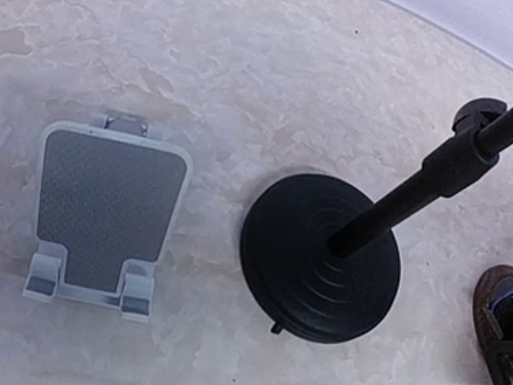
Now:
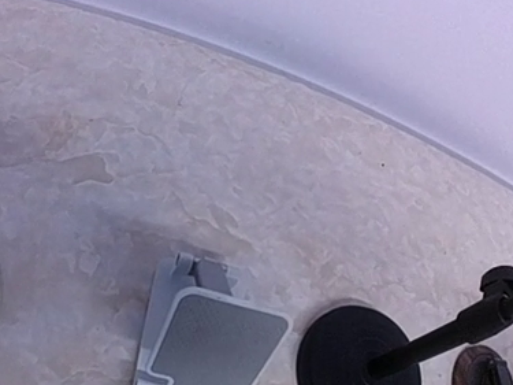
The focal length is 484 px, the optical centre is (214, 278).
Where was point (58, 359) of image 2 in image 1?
out of view
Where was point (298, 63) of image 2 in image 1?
out of view
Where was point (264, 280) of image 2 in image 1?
[203, 145]
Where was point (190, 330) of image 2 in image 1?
[68, 179]
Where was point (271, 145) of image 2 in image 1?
[219, 9]
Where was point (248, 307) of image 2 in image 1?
[130, 142]
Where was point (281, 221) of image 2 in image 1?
[226, 84]
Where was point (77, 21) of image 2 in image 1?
out of view
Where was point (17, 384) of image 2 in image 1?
out of view
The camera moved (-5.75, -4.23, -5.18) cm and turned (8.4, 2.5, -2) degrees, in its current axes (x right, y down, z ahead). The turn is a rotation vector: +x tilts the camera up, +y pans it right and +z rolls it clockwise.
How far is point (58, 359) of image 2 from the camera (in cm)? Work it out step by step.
Same point in image 1: out of view, so can't triangulate
Depth ~ 29.5 cm
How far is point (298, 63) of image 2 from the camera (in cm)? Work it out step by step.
Same point in image 1: out of view, so can't triangulate
Depth ~ 50.5 cm
